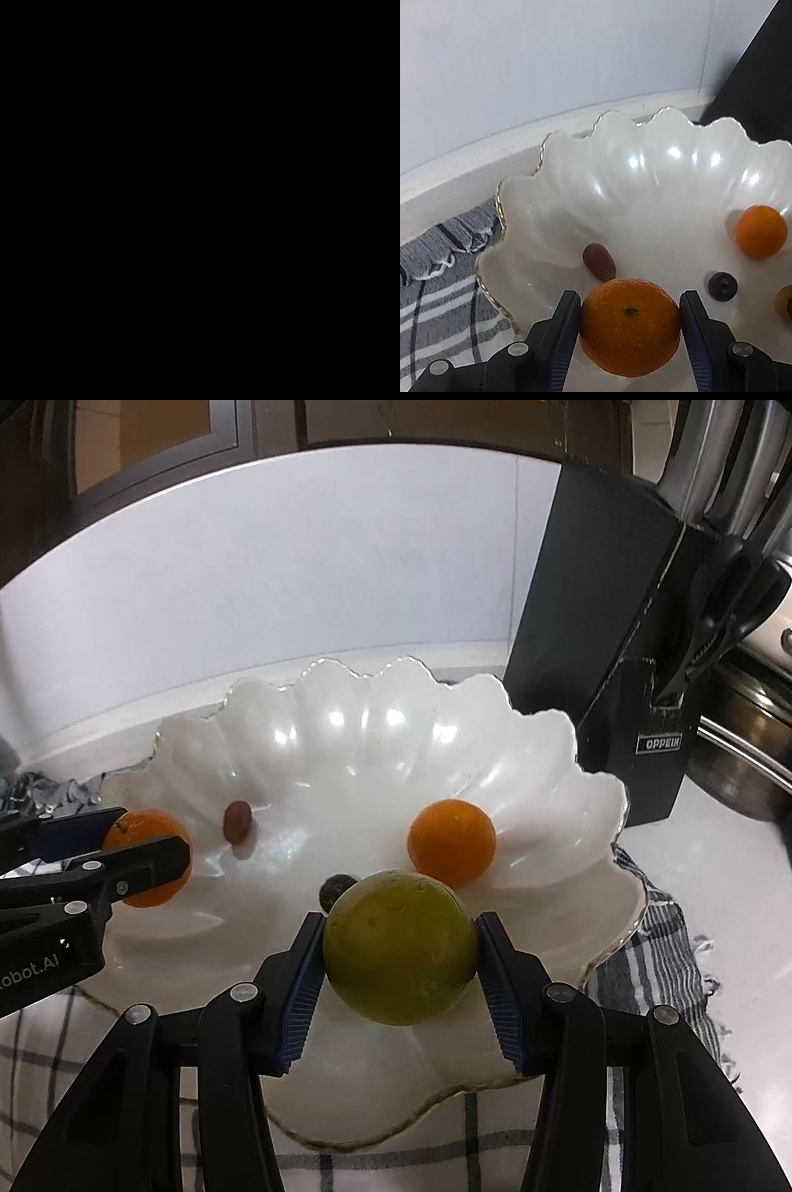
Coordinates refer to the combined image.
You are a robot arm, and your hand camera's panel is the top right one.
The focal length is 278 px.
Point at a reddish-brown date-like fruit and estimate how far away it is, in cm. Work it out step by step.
Position in the image: (597, 259)
Edge pixels: (586, 269), (611, 256)
Size in the image = √((611 - 586)² + (269 - 256)²) = 28 px
Physical size ≈ 2.0 cm
Depth = focal length · physical size / size in the image = 278 · 2.0 / 28 = 19.9 cm
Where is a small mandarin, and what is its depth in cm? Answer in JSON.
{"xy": [761, 231], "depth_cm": 20.2}
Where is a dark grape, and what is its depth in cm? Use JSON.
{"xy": [722, 284], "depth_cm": 18.8}
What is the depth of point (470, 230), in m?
0.220
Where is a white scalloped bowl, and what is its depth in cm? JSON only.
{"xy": [678, 172], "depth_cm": 26.0}
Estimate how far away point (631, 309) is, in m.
0.105
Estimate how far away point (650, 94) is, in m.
0.305
